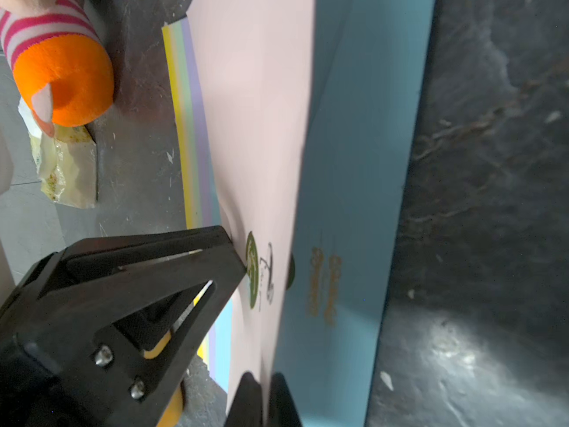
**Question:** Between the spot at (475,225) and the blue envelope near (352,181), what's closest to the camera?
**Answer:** spot at (475,225)

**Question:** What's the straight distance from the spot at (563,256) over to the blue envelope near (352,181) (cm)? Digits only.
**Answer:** 6.0

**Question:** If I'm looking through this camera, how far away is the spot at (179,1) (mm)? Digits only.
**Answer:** 162

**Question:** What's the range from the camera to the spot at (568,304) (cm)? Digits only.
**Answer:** 7.8

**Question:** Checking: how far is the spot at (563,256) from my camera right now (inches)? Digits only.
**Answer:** 3.0

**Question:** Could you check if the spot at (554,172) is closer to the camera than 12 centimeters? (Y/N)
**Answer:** Y

